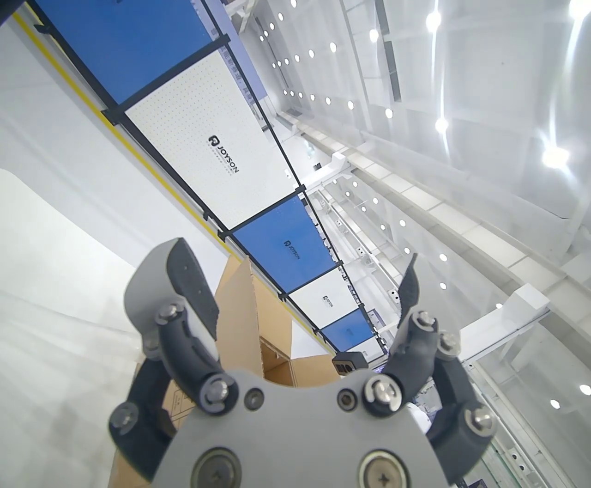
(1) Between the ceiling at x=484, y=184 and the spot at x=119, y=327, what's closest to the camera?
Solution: I'd say the spot at x=119, y=327.
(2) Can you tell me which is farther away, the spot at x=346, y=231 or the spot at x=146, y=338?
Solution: My answer is the spot at x=346, y=231.
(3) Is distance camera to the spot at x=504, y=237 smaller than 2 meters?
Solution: No.
